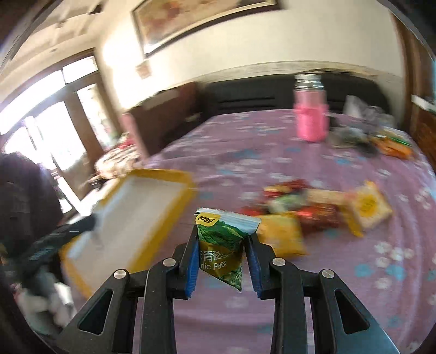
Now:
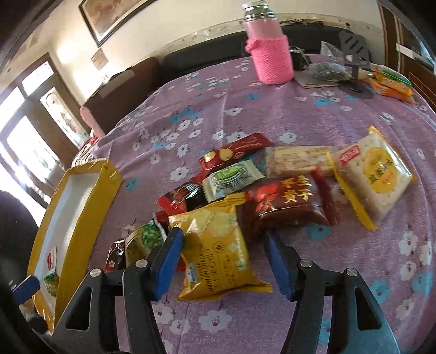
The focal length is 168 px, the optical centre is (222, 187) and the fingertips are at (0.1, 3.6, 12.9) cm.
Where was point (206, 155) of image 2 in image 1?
[269, 187]
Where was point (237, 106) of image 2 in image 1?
[286, 156]
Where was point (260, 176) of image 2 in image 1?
[304, 204]
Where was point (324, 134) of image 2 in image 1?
[339, 183]
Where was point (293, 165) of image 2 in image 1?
[322, 200]
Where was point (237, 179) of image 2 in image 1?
[292, 204]
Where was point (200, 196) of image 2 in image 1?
[270, 210]
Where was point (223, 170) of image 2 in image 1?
[284, 198]
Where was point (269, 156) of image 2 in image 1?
[309, 193]
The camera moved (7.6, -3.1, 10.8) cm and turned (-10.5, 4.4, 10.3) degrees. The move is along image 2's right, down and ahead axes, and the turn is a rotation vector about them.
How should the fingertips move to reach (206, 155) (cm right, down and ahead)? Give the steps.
In image 1: (269, 187)
Lens distortion: small
Without the rotation = (269, 187) rotated by (10.5, -4.4, -10.3) degrees = (253, 149)
Parallax in x = 253 - 206 = 47 px
Pixels from centre = 253 - 222 = 31 px
Depth = (focal length · move right - pixels from centre · move ahead) / parallax = (168 · 7.6 - 31 · 10.8) / 47 = (1276.8 - 334.8) / 47 = 942 / 47 = 20.0 cm
Right of the camera = (x - centre x) · depth / focal length = (206 - 222) · 20.0 / 168 = -1.9 cm
Down from the camera = (y - centre y) · depth / focal length = (155 - 187) · 20.0 / 168 = -3.8 cm
From the fingertips = (right, down, depth) - fingertips = (-1.9, -3.8, 20.0) - (0.1, 3.6, 12.9) = (-2.0, -7.4, 7.1) cm
Is that point where the fingertips would close? no
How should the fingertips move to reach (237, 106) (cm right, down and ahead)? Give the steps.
In image 1: (286, 156)
Lens distortion: too large to triangulate
Estimated depth ≈ 25.0 cm
Right of the camera ≈ 2.4 cm
Down from the camera ≈ -13.2 cm
From the fingertips = (right, down, depth) - fingertips = (2.4, -13.2, 25.0) - (0.1, 3.6, 12.9) = (2.3, -16.8, 12.1) cm
Is that point where the fingertips would close? no
